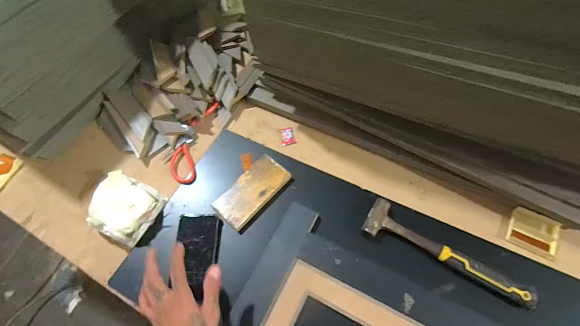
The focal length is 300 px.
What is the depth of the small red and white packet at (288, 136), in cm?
66.7
